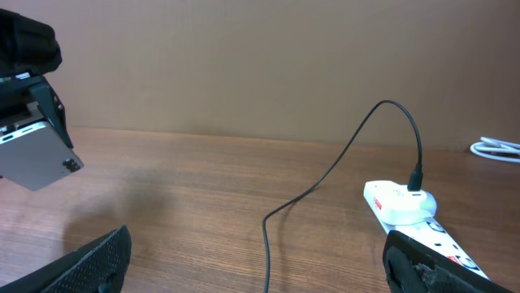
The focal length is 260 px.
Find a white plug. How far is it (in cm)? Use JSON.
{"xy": [401, 207], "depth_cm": 31.6}
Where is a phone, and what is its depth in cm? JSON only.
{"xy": [38, 159], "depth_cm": 29.9}
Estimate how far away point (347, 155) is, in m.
0.56
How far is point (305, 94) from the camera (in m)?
0.58
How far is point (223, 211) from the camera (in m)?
0.40
